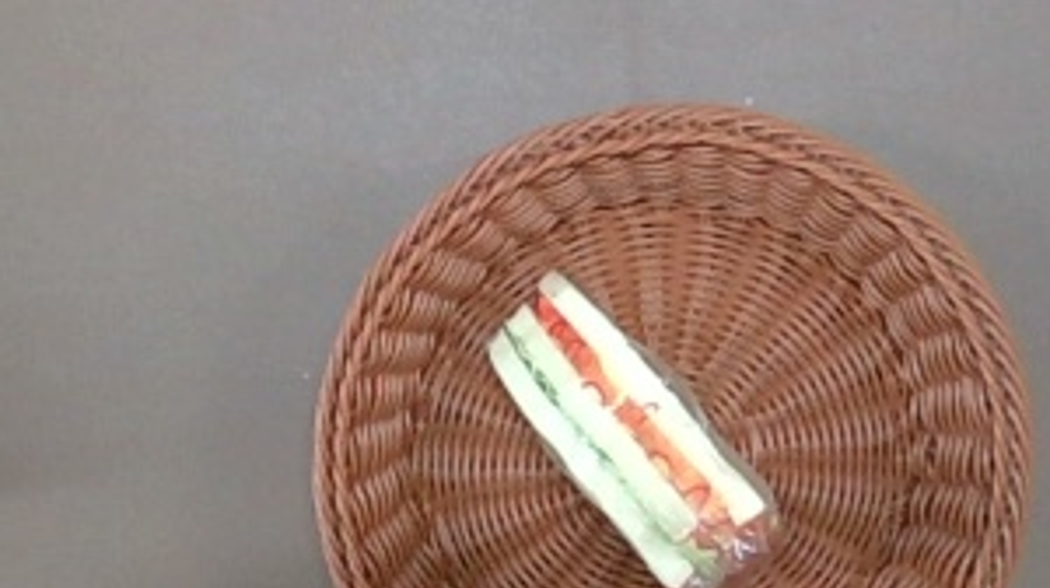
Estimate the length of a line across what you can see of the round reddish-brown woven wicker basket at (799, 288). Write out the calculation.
Physical size ≈ 28.9 cm
Edge pixels: (316, 458), (1027, 458)
Size in pixels = 1027 - 316 = 711 px
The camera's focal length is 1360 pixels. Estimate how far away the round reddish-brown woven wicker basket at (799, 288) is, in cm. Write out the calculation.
Depth = focal length · physical size / size in pixels = 1360 · 28.9 / 711 = 55.3 cm
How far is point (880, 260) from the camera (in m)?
0.56
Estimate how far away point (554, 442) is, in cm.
53.2
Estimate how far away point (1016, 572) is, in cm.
61.1
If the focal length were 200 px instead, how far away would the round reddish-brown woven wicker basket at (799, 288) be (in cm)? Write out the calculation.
Depth = focal length · physical size / size in pixels = 200 · 28.9 / 711 = 8.1 cm
